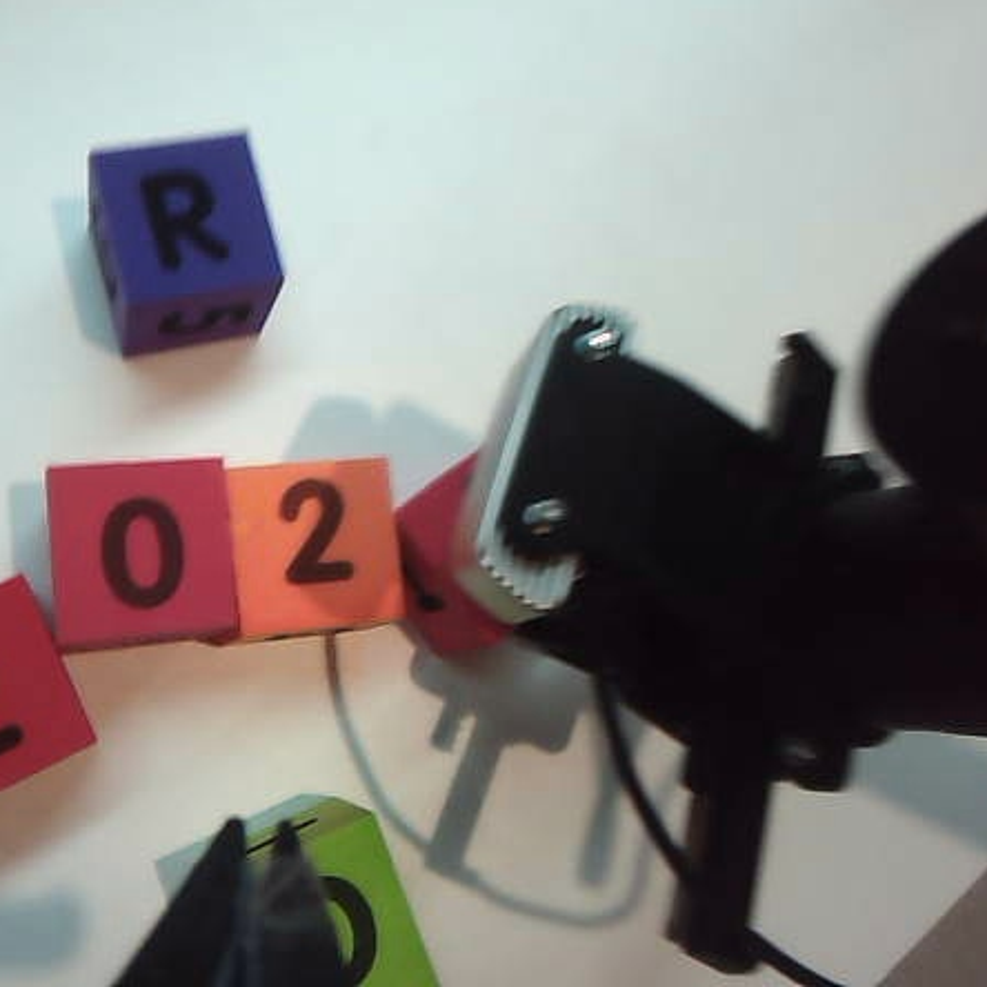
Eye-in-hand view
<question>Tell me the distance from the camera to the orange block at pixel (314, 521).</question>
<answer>About 301mm.</answer>
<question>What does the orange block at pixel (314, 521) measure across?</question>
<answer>About 49mm.</answer>
